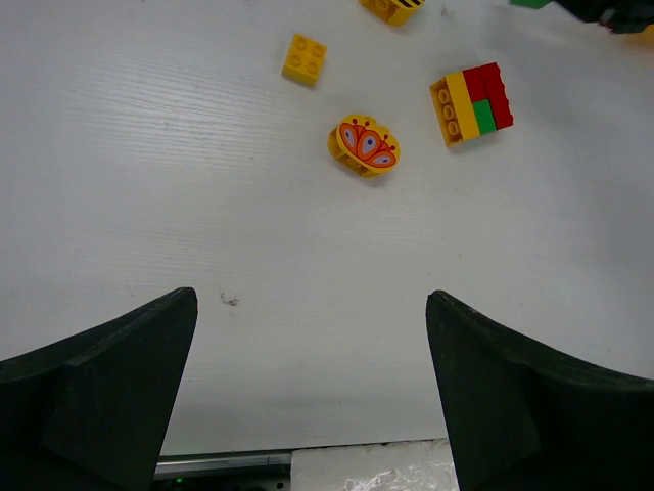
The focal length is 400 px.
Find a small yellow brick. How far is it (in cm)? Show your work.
Pixel: (305, 58)
Opposite edges: (298, 81), (311, 40)
Apparent size = √((311 − 298)² + (81 − 40)²) = 43 px
Real size ≈ 3.6 cm
Depth = focal length × real size ÷ apparent size = 400 × 3.6 ÷ 43 = 33.5 cm
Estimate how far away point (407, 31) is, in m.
0.392
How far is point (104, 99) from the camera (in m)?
0.326
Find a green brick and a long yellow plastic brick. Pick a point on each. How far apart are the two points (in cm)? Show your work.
Green brick: at (482, 107), depth ≈ 37.9 cm
Long yellow plastic brick: at (455, 81), depth ≈ 37.2 cm
Offset in the image plane ≈ 3.6 cm
Depth offset = 37.9 − 37.2 = 0.7 cm
Distance = √(offset in the image plane² + depth offset²) = √(3.6² + 0.7²) = 3.7 cm
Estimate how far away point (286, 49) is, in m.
0.362
